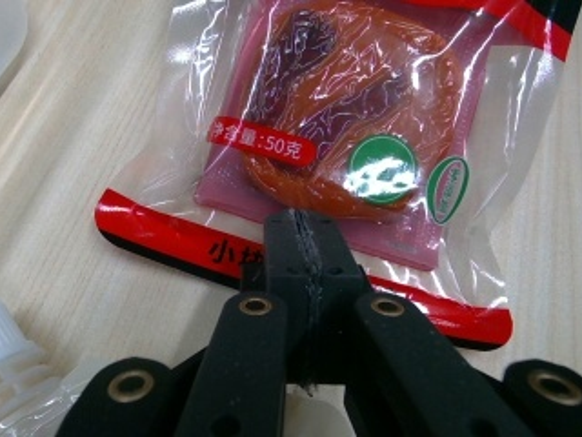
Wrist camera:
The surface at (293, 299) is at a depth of 7 cm.
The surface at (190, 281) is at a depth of 11 cm.
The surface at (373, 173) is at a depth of 10 cm.
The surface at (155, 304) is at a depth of 10 cm.
